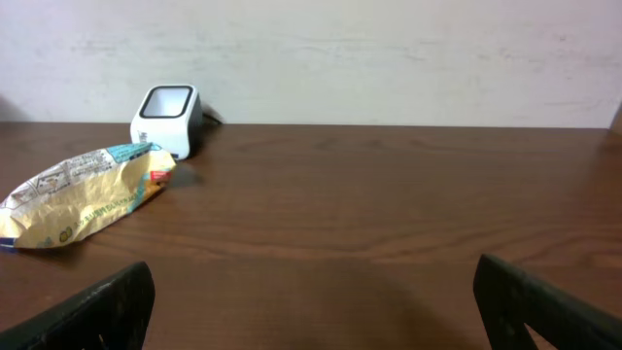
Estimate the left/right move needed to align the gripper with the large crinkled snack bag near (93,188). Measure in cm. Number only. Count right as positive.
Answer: -23.9
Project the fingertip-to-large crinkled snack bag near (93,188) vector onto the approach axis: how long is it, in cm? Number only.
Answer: 23.4
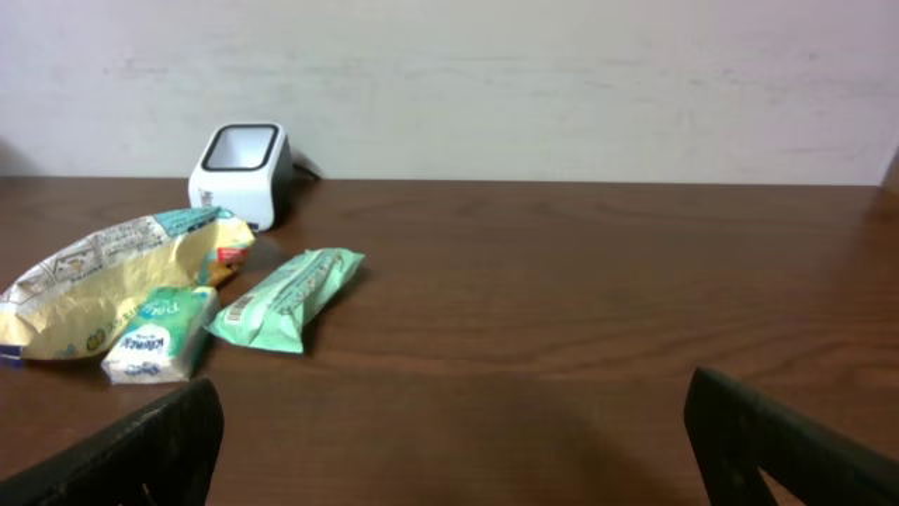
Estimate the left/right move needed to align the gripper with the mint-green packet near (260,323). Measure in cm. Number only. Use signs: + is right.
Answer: -13.4
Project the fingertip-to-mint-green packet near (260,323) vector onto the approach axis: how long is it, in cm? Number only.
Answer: 20.3
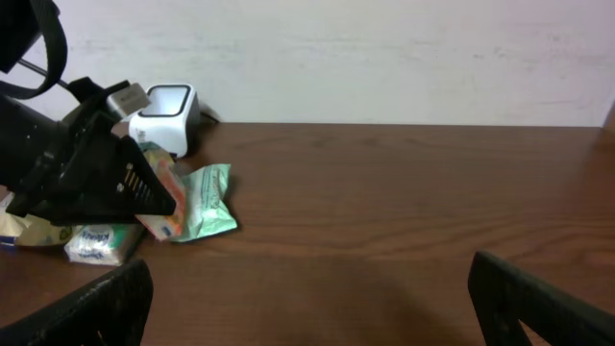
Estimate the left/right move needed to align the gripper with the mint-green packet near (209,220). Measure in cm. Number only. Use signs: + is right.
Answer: -10.1
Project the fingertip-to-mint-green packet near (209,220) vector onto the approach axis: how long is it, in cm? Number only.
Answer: 20.6
